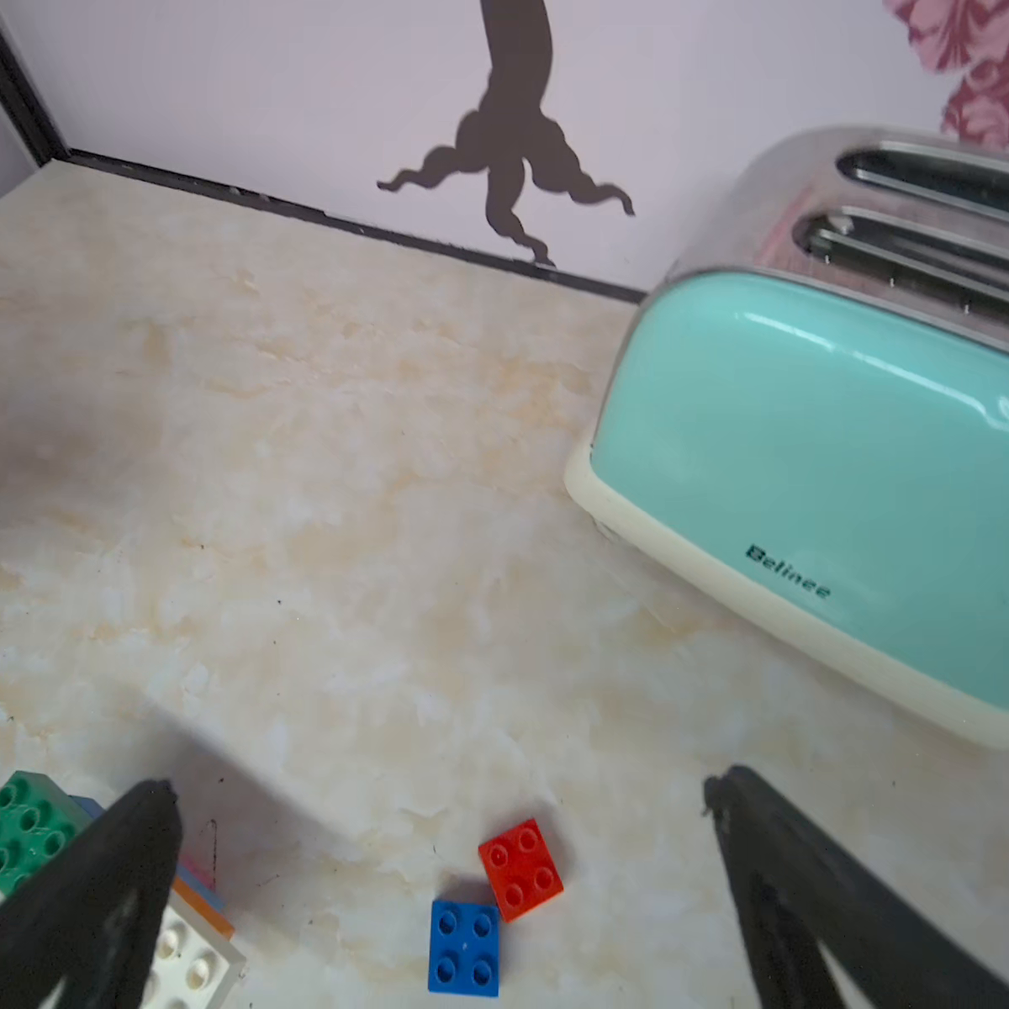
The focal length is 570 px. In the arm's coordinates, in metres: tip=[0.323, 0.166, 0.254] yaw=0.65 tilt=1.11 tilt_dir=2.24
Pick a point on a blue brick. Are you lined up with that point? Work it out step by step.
Blue brick: at (462, 922)
Spot straight below the gripper: (468, 903)
Offset right in the picture ≈ -0.003 m
Offset up in the picture ≈ -0.008 m
Picture right, in the arm's axes = (cos(yaw), sin(yaw)) = (cos(0.65), sin(0.65)) = (0.796, 0.605)
Picture up, in the arm's axes = (-sin(yaw), cos(yaw)) = (-0.605, 0.796)
Move = offset right × picture right + offset up × picture up = -0.003 × (0.796, 0.605) + (-0.008) × (-0.605, 0.796) = (0.002, -0.008) m
Target = tip + move = (0.323, 0.166) + (0.002, -0.008) = (0.325, 0.158) m
Length of the move = √(0.002² + (-0.008)²) = 0.008 m
Lined up (within 0.02 m)? 0.008 < 0.02, so yes
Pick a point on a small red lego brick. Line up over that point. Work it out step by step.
Small red lego brick: at (518, 863)
Spot straight below the gripper: (468, 903)
Offset right in the picture ≈ 0.025 m
Offset up in the picture ≈ 0.015 m
Picture right, in the arm's axes = (cos(yaw), sin(yaw)) = (cos(0.65), sin(0.65)) = (0.796, 0.605)
Picture up, in the arm's axes = (-sin(yaw), cos(yaw)) = (-0.605, 0.796)
Move = offset right × picture right + offset up × picture up = 0.025 × (0.796, 0.605) + 0.015 × (-0.605, 0.796) = (0.011, 0.027) m
Target = tip + move = (0.323, 0.166) + (0.011, 0.027) = (0.334, 0.193) m
Length of the move = √(0.011² + 0.027²) = 0.029 m
Lined up before moving (within 0.02 m)? 0.029 ≥ 0.02, so no
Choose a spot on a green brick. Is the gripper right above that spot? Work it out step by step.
Green brick: at (30, 821)
Spot straight below the gripper: (468, 903)
Offset right in the picture ≈ -0.192 m
Offset up in the picture ≈ 0.023 m
Picture right, in the arm's axes = (cos(yaw), sin(yaw)) = (cos(0.65), sin(0.65)) = (0.796, 0.605)
Picture up, in the arm's axes = (-sin(yaw), cos(yaw)) = (-0.605, 0.796)
Move = offset right × picture right + offset up × picture up = -0.192 × (0.796, 0.605) + 0.023 × (-0.605, 0.796) = (-0.167, -0.098) m
Target = tip + move = (0.323, 0.166) + (-0.167, -0.098) = (0.156, 0.068) m
Length of the move = √((-0.167)² + (-0.098)²) = 0.194 m
Lined up (within 0.02 m)? 0.194 ≥ 0.02, so no
